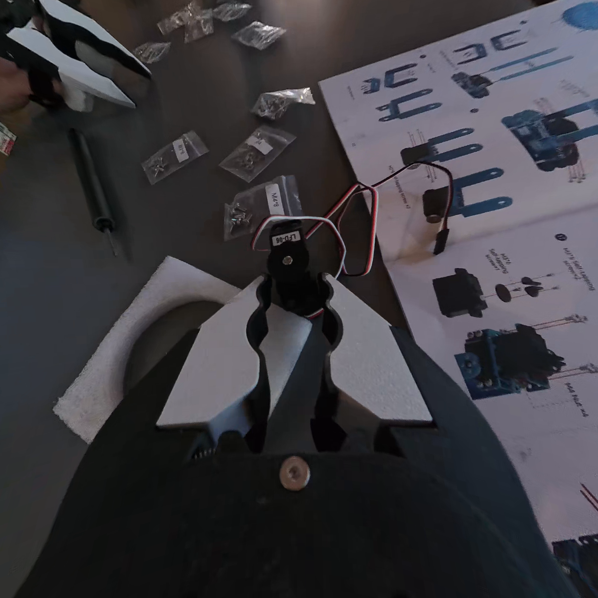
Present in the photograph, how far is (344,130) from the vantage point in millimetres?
207

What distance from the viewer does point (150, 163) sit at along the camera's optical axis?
0.245 metres

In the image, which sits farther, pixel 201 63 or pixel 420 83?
pixel 201 63

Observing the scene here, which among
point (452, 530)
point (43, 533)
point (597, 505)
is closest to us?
point (452, 530)

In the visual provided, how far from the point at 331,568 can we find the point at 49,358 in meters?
0.236

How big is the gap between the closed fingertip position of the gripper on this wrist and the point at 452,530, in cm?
12.5

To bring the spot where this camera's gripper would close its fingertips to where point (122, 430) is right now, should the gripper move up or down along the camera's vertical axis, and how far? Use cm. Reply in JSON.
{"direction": "down", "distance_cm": 4.5}

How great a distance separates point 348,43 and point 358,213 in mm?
215

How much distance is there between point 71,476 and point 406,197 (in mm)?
268

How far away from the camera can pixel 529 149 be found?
0.515 ft

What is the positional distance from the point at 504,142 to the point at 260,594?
23.7cm

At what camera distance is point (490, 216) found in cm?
15.2

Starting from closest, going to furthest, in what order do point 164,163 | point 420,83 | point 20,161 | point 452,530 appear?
point 452,530, point 420,83, point 164,163, point 20,161

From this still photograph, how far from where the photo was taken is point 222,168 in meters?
0.222

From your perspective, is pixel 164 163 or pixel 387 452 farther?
pixel 164 163

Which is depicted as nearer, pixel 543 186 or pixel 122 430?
pixel 122 430

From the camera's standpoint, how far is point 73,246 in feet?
0.732

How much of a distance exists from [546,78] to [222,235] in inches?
10.27

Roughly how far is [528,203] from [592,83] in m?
0.106

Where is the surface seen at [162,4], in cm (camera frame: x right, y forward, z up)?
(-20.8, 38.3, 45.0)

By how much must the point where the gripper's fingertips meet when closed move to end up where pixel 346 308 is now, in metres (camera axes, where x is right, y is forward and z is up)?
(0.022, -0.049, -0.017)

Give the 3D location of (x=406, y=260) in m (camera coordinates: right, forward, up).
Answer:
(0.067, 0.156, 0.024)

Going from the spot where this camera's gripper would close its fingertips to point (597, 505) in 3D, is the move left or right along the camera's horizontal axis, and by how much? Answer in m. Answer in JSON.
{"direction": "right", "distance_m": 0.124}

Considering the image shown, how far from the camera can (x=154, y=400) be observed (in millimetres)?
69

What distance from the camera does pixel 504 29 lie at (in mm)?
217

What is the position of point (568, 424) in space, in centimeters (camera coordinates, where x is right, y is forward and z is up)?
(12.2, 11.4, -5.7)

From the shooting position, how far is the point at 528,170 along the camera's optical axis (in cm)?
15.3
